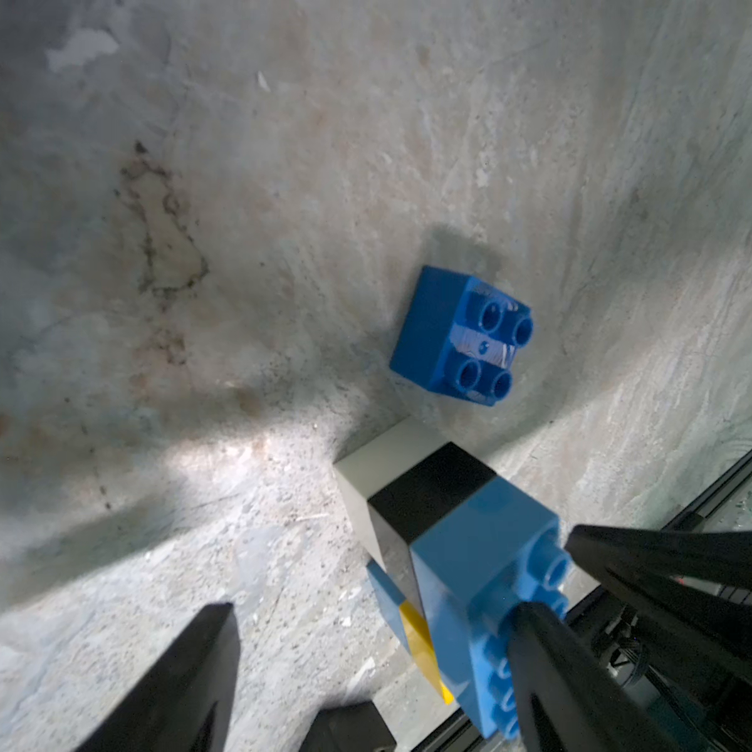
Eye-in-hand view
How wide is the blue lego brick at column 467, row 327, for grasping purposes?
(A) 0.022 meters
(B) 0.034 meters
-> B
